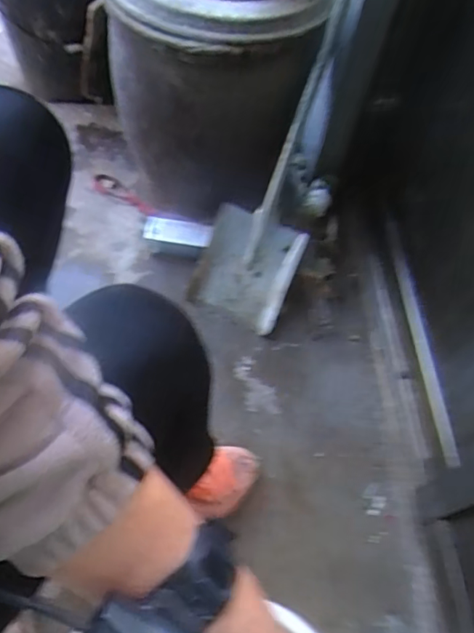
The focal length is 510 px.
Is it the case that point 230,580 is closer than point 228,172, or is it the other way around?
point 230,580

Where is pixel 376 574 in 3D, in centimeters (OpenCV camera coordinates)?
(17.8, 32.9, 67.0)

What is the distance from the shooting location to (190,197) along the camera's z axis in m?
0.82

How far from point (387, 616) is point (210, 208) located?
619mm

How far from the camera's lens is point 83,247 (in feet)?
2.84

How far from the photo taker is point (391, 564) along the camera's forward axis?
0.67 metres

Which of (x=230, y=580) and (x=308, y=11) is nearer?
(x=230, y=580)

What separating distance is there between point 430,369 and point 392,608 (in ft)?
1.00

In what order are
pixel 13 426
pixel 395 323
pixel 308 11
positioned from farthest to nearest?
pixel 395 323 → pixel 308 11 → pixel 13 426

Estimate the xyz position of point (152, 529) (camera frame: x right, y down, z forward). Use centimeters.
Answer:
(-4.3, 10.7, 26.0)

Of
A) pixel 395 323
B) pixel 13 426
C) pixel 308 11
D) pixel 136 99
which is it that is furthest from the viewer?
pixel 395 323

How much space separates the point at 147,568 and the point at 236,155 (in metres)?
0.59

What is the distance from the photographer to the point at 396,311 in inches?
31.41

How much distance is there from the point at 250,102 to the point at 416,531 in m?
0.59

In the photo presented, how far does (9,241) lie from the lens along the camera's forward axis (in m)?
0.23

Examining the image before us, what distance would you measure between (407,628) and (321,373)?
33.8 cm

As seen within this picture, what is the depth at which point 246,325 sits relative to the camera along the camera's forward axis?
2.671ft

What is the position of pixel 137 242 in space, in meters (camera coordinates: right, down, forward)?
(-0.172, -0.127, 0.873)

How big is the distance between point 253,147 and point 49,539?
0.60m

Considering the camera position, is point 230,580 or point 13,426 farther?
point 230,580

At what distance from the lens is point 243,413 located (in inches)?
29.78

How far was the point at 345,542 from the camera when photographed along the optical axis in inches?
27.04

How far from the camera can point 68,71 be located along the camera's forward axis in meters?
1.02
